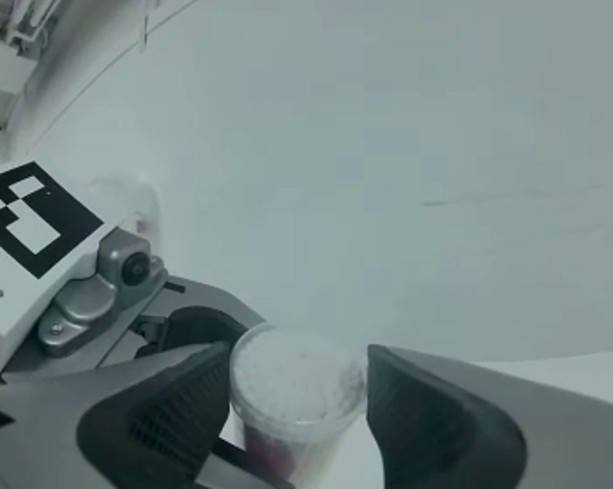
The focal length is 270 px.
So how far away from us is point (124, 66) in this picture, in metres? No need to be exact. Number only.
1.15

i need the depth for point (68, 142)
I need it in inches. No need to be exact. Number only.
61

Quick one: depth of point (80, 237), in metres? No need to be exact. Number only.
0.10

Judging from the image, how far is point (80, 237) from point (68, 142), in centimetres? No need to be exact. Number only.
237

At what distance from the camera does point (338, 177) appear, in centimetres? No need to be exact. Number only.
78

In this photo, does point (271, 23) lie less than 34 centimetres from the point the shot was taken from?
Nope.

